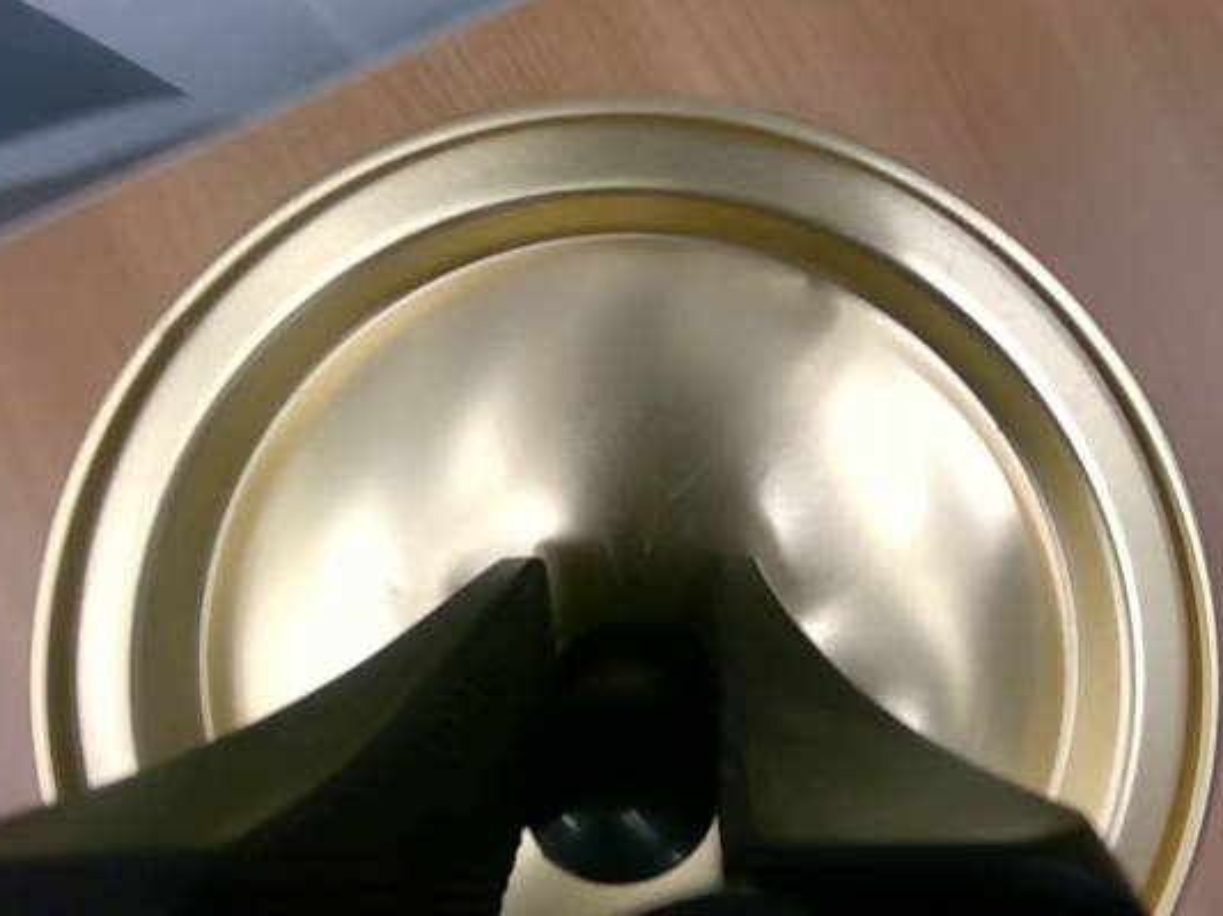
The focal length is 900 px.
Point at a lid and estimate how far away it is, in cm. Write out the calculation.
Pixel: (620, 340)
Edges: (97, 421), (1193, 534)
Apparent size = sqrt((1193 - 97)^2 + (534 - 421)^2) = 1102 px
Real size ≈ 17.3 cm
Depth = focal length * real size / apparent size = 900 * 17.3 / 1102 = 14.1 cm
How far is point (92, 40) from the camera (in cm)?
31.8
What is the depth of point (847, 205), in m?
0.146
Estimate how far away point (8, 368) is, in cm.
30.6
